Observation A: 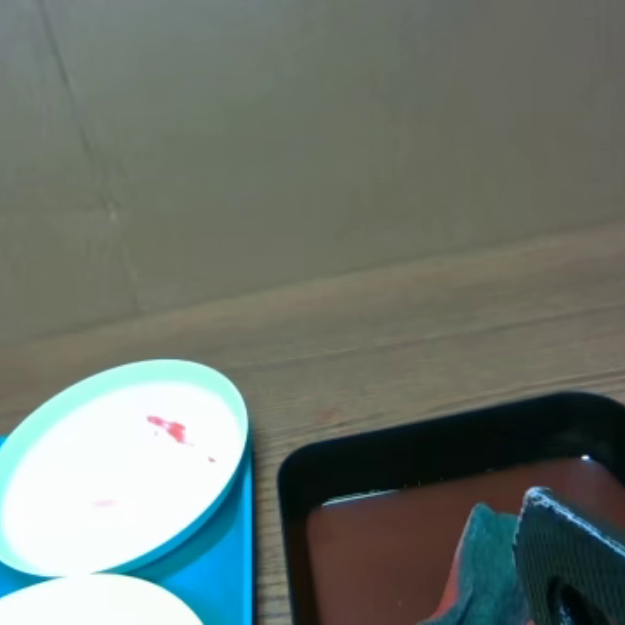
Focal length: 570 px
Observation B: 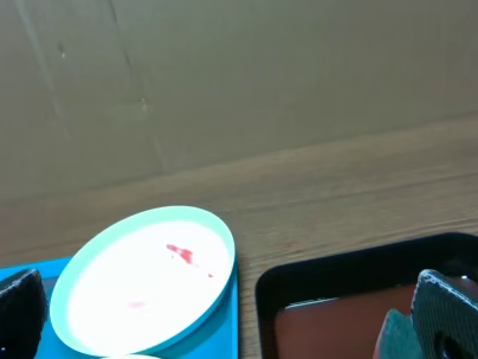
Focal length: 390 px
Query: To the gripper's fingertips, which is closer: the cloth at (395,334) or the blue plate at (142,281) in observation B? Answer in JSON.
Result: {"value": "cloth"}
